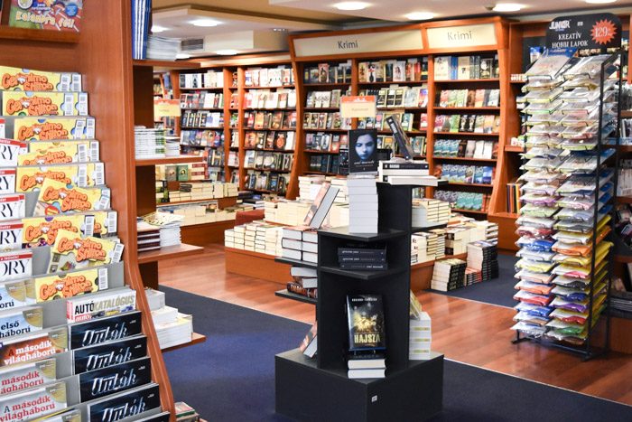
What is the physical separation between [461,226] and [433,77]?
264 centimetres

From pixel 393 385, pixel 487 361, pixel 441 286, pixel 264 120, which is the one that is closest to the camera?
pixel 393 385

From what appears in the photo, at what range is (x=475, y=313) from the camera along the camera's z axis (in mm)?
6676

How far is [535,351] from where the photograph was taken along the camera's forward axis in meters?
5.66

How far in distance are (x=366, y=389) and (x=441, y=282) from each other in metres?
3.70

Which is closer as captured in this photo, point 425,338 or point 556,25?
point 425,338

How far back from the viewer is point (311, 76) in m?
11.6

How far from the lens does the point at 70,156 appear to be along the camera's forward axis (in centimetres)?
325

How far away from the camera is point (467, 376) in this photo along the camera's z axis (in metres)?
5.09

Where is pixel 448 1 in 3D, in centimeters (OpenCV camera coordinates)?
(140, -222, 789)

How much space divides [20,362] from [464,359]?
3.42m

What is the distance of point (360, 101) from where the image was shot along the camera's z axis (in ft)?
17.5

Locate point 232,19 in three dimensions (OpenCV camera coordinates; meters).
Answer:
(-1.10, -2.52, 9.80)

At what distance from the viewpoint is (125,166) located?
3.21 metres

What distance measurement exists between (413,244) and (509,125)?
2.91 m

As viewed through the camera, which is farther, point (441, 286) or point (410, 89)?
point (410, 89)

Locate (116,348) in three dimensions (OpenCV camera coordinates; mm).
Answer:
(-849, 586, 3174)

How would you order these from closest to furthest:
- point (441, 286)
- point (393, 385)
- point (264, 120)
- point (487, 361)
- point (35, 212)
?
1. point (35, 212)
2. point (393, 385)
3. point (487, 361)
4. point (441, 286)
5. point (264, 120)

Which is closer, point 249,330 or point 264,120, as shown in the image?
point 249,330

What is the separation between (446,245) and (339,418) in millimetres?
4047

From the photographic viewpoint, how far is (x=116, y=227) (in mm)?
3314

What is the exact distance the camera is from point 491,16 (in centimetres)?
932

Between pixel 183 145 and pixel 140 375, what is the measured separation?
11.6 m
